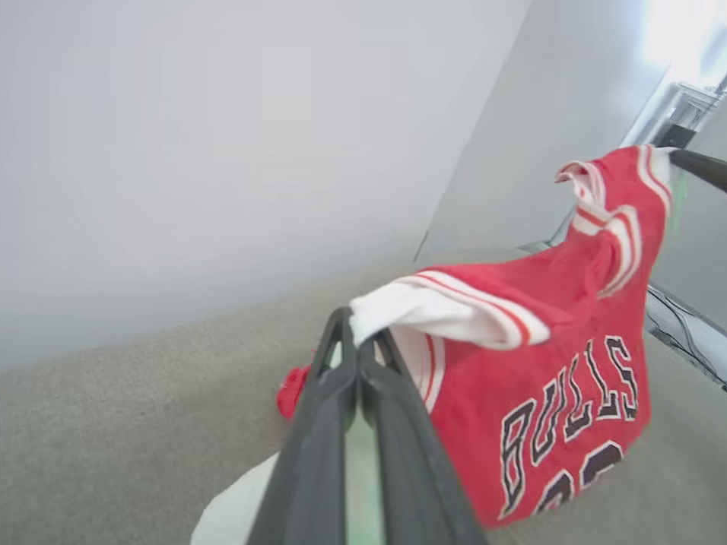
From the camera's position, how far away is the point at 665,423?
1.315ft

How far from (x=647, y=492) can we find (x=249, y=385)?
0.353 metres

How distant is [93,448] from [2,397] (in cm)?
7.9

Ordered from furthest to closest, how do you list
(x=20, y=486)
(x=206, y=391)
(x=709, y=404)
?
(x=709, y=404) → (x=206, y=391) → (x=20, y=486)

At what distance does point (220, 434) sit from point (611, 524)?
1.007 ft

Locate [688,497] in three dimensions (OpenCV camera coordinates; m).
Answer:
(0.292, 0.203, 0.331)

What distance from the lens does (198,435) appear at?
25.8cm

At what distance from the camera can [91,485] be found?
218mm

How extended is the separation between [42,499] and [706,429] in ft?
1.994

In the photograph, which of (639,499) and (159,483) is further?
(639,499)

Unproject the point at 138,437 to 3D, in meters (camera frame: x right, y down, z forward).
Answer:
(-0.150, 0.110, 0.247)

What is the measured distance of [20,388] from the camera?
253mm

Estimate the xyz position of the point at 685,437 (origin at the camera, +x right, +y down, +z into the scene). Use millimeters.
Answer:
(342, 176, 394)

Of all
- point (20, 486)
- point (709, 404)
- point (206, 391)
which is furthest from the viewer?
point (709, 404)

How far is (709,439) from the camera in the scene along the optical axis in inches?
15.81

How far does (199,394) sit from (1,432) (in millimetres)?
120

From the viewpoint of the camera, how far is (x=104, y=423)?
0.814ft

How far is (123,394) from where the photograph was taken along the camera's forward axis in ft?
0.879

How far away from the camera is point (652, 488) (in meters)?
0.328

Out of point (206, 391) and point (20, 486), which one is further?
point (206, 391)

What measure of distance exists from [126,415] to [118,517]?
0.220 feet

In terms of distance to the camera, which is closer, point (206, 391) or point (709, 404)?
point (206, 391)

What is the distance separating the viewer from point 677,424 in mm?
404
